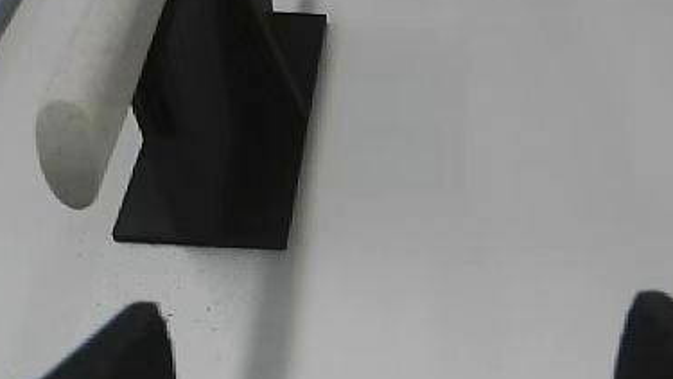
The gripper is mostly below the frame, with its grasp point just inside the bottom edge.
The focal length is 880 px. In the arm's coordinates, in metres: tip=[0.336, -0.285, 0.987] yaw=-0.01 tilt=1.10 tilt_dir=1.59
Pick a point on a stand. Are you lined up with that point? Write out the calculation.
Stand: at (227, 90)
Where the gripper would land, going straight down: below the picture
Gap right in the picture ≈ -0.082 m
Gap up in the picture ≈ 0.224 m
Picture right, in the arm's axes = (cos(yaw), sin(yaw)) = (cos(-0.01), sin(-0.01)) = (1.000, -0.010)
Picture up, in the arm's axes = (-sin(yaw), cos(yaw)) = (0.010, 1.000)
Move = gap right * picture right + gap up * picture up = -0.082 * (1.000, -0.010) + 0.224 * (0.010, 1.000) = (-0.080, 0.225) m
Goal = tip + move = (0.336, -0.285) + (-0.080, 0.225) = (0.256, -0.060) m
Length of the move = sqrt((-0.080)^2 + 0.225^2) = 0.239 m
Lined up (within 0.02 m)? 0.239 >= 0.02, so no
